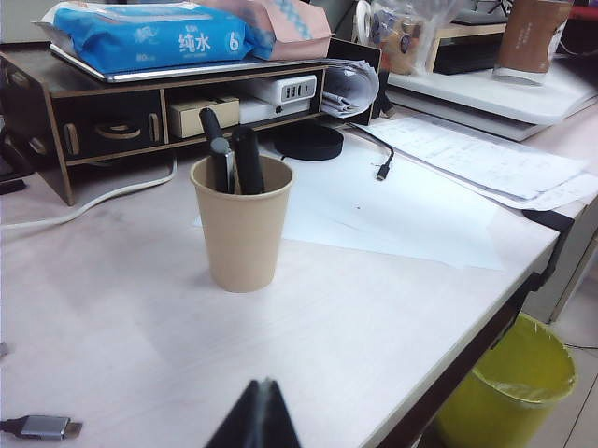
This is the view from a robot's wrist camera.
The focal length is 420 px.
**The cup @ (242, 225) — depth in cm?**
29.6 centimeters.

**I need to know which is nearer the camera, point (188, 216) or point (550, 398).**
Point (188, 216).

**Depth to point (182, 33), please. [cm]**
43.5 centimeters.

**Taking 20 centimeters as the threshold, is point (357, 252) beyond it from the camera? Yes or no?**
Yes.

